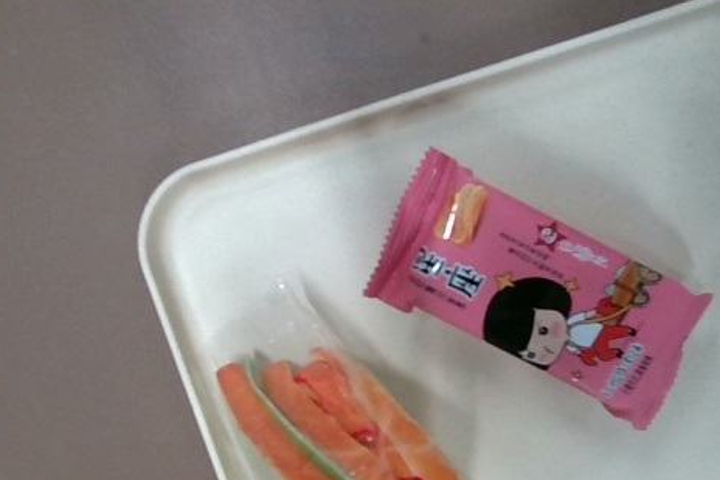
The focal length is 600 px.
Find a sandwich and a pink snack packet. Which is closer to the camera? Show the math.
Sandwich: pixel (326, 445), depth ≈ 23.1 cm
Pink snack packet: pixel (542, 291), depth ≈ 20.6 cm
Comparison: 20.6 < 23.1
Closer: pink snack packet
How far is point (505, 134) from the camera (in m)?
0.23
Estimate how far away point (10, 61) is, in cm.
24.3
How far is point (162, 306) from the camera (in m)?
0.25
